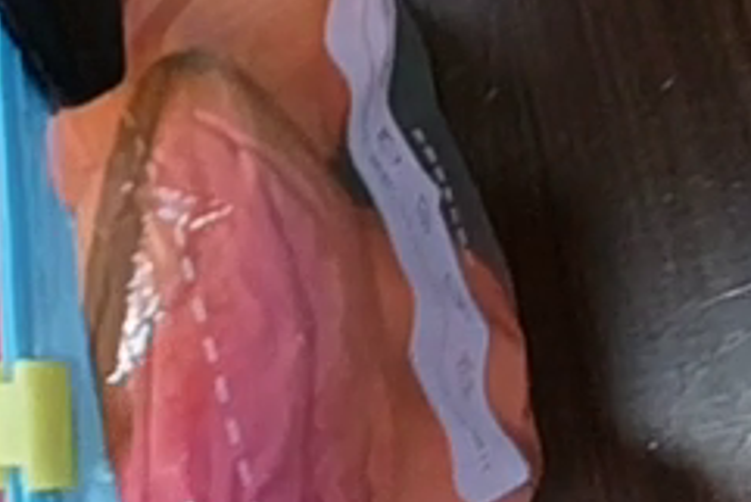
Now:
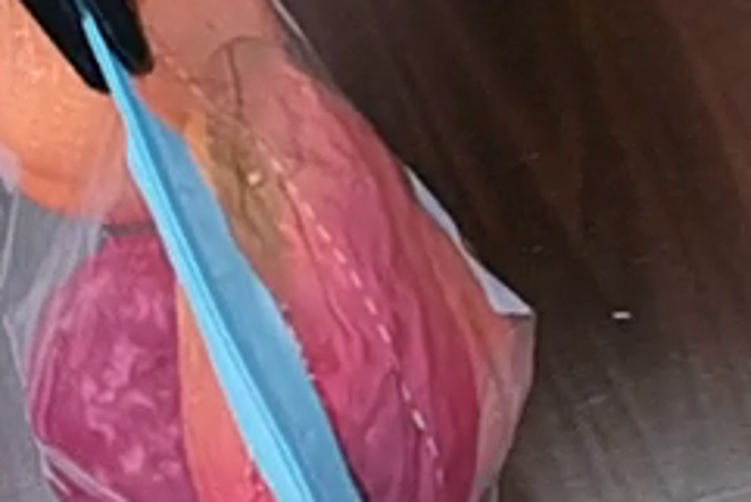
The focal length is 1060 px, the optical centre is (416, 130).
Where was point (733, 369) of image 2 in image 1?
out of view
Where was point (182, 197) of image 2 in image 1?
moved
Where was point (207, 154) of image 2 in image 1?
moved
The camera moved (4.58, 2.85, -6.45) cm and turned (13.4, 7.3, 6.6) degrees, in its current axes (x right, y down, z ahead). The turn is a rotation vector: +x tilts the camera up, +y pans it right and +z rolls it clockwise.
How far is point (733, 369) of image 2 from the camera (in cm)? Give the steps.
In image 1: out of view, so can't triangulate
Estimated depth ≈ 29.8 cm
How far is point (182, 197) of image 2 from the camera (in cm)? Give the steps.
In image 1: it moved, so can't triangulate
Estimated depth ≈ 15.8 cm
